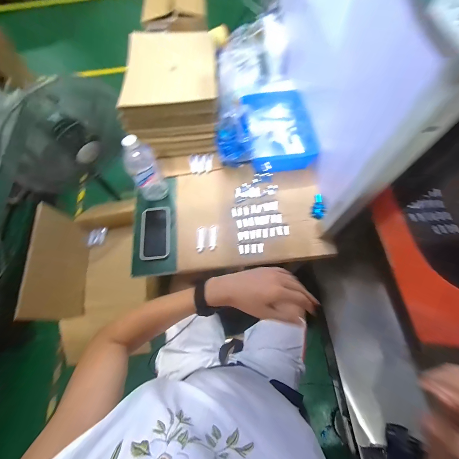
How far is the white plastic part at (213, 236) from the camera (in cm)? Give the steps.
Edge pixels: (213, 225), (211, 251)
Real size ≈ 8.0 cm
Size in the image = √((213 − 211)² + (251 − 225)²) = 26 px
Focal length ≈ 230 px
Depth = focal length × real size ÷ size in the image = 230 × 8.0 ÷ 26 = 70.8 cm
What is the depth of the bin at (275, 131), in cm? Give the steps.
Edge pixels: (273, 91), (288, 171)
Real size ≈ 29.0 cm
Size in the image = √((288 − 273)² + (171 − 91)²) = 81 px
Depth = focal length × real size ÷ size in the image = 230 × 29.0 ÷ 81 = 82.3 cm
